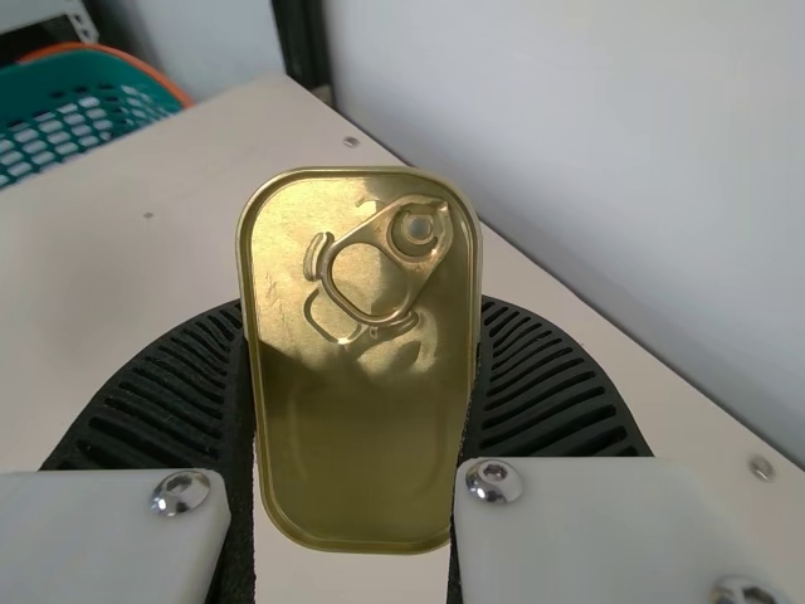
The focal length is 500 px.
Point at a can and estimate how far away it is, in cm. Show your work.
Location: (359, 258)
Edges: (359, 167), (359, 551)
Span in pixels = 551 - 167 = 384 px
True span ≈ 8.4 cm
Distance = focal length · true span / span in pixels = 500 · 8.4 / 384 = 10.9 cm
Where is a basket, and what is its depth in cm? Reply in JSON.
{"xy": [71, 101], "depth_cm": 69.5}
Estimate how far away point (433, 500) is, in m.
0.11
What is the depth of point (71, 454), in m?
0.07
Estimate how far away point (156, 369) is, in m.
0.09
